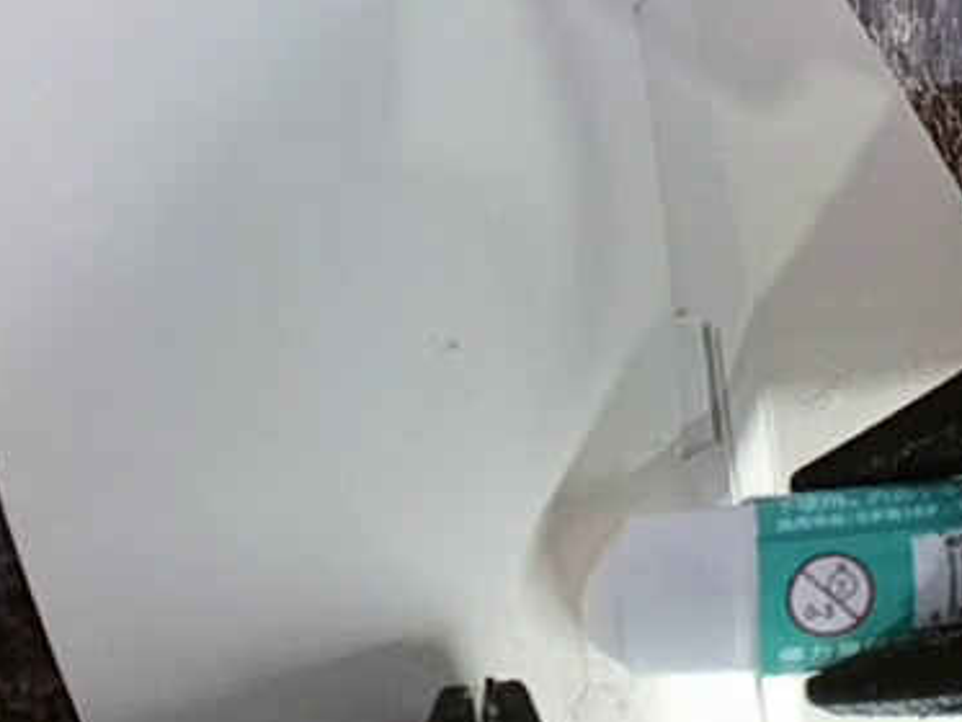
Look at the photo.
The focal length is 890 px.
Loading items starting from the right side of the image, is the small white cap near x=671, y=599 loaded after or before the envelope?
before
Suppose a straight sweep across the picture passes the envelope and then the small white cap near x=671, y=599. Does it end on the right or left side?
right
